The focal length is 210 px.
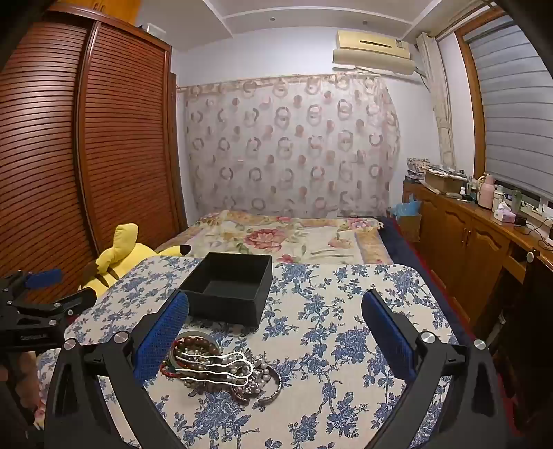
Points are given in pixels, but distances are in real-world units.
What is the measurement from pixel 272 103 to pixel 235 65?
667mm

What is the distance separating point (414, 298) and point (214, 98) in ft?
8.01

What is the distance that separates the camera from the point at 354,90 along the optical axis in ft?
5.60

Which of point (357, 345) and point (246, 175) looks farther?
point (246, 175)

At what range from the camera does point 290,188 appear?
7.220 feet

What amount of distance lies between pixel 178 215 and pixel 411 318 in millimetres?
1550

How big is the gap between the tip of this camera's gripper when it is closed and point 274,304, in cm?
23.6

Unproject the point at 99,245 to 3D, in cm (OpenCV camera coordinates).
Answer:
(-82.1, 5.9, 73.9)

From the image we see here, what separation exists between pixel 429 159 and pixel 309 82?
153.5 centimetres

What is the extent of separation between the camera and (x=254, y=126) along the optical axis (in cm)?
200.9

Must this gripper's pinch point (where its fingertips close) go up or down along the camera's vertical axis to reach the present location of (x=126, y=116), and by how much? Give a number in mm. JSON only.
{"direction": "up", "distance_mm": 667}

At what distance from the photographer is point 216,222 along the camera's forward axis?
4.793 feet

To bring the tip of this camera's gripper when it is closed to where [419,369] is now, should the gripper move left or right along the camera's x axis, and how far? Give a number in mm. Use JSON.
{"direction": "right", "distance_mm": 47}

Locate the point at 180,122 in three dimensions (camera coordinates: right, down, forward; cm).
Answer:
(-107.6, -125.2, 200.3)

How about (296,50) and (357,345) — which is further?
(296,50)

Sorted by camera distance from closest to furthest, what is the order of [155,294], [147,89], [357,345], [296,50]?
1. [357,345]
2. [155,294]
3. [147,89]
4. [296,50]

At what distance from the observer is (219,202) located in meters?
2.36

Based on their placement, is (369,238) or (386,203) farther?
(386,203)

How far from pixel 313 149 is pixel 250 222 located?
3.504 ft

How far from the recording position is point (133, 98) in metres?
0.82

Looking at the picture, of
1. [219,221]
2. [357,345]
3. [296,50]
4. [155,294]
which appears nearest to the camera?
[357,345]

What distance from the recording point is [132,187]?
3.163ft

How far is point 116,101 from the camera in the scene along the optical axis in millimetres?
707

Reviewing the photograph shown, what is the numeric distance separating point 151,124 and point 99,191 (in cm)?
58.4

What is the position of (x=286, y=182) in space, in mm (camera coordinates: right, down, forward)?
(111, -524, 2187)

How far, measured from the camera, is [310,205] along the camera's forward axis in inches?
88.19

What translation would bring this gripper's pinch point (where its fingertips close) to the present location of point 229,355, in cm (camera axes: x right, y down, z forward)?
(-5.6, 10.9, 9.0)
